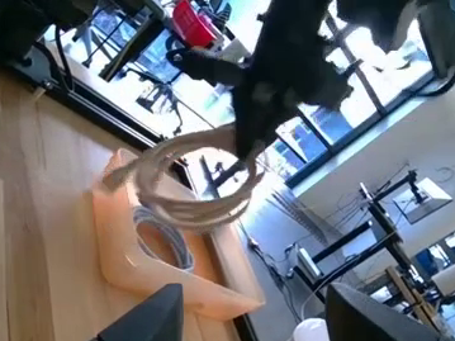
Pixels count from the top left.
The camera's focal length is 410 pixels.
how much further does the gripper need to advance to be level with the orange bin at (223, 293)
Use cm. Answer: 38.8 cm.
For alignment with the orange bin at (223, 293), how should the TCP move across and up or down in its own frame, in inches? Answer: 0.4 in left and 8.5 in down.
